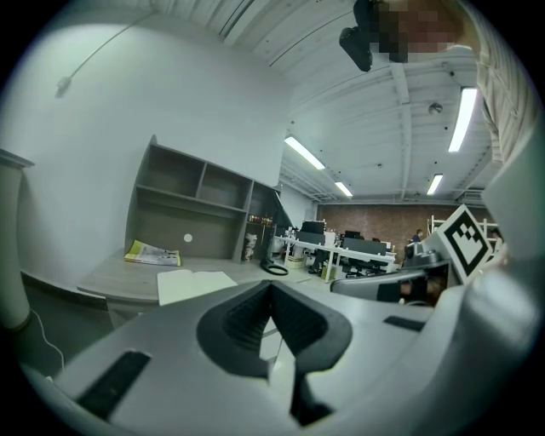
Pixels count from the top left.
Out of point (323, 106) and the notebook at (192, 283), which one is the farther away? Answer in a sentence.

My answer is point (323, 106).

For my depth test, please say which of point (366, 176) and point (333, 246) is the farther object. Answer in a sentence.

My answer is point (366, 176).

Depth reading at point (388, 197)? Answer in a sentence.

Point (388, 197) sits about 3.74 m away.

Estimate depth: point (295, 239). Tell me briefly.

3.14 m or so.

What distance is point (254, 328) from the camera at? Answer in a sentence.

I'd estimate 0.08 m.

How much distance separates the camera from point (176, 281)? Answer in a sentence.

It's roughly 0.37 m from the lens.

